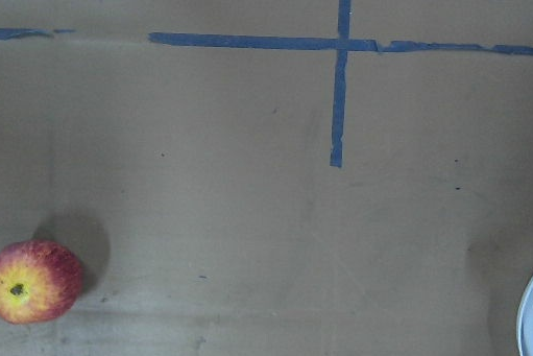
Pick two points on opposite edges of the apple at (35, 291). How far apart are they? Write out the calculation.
Actual size: about 6.6 cm
Edges: (35, 239), (35, 322)
Size in the image = 322 - 239 = 83 px
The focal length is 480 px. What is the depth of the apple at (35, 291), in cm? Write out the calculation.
Distance from the camera = focal length * actual size / size in the image = 480 * 6.6 / 83 = 38.2 cm
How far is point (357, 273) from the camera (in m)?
0.436
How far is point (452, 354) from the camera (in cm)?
44.4
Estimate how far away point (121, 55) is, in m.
0.414
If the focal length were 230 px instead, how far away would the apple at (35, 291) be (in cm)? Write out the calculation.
Distance from the camera = focal length * actual size / size in the image = 230 * 6.6 / 83 = 18.3 cm
